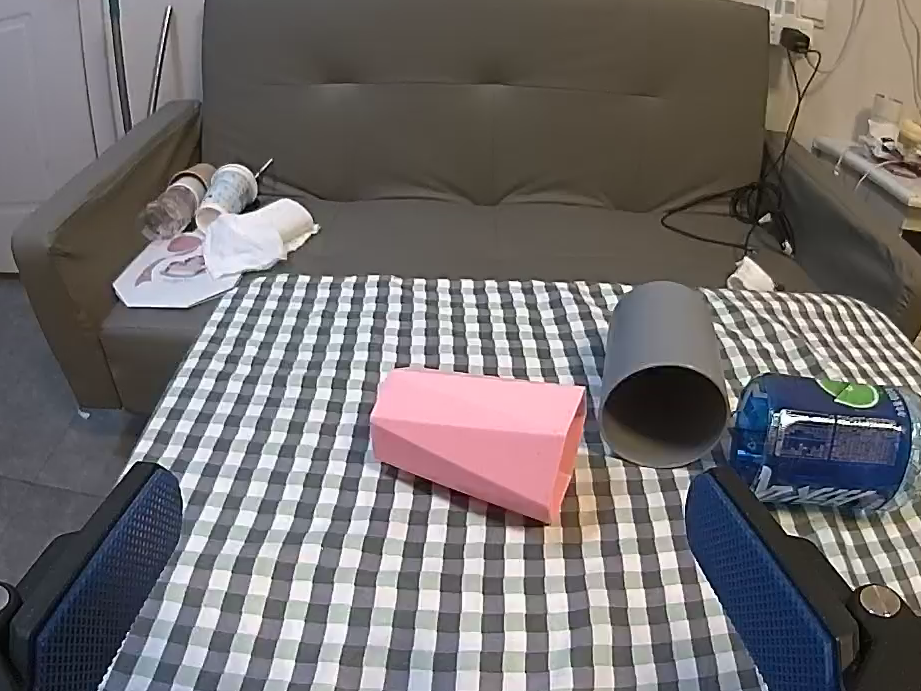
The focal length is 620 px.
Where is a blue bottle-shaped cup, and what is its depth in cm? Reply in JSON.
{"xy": [831, 443], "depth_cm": 25.4}
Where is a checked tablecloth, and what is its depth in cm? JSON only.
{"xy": [406, 631], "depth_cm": 23.2}
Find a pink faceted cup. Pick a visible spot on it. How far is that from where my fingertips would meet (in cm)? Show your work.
Where the fingertips would meet: pixel (431, 454), depth ≈ 13.1 cm
Pink faceted cup: pixel (481, 443), depth ≈ 27.2 cm
Ahead = object depth - fingertip depth = 27.2 - 13.1 = 14.1 cm
Right of the fingertips ≈ 2.2 cm
Down from the fingertips ≈ 3.2 cm
Straight-line distance = sqrt(ahead^2 + right^2 + down^2) = sqrt(14.1^2 + 2.2^2 + 3.2^2) = 14.6 cm
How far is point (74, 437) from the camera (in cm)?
101.7
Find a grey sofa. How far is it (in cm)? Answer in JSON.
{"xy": [486, 131], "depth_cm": 114.7}
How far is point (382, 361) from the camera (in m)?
0.402
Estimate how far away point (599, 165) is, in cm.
115.9
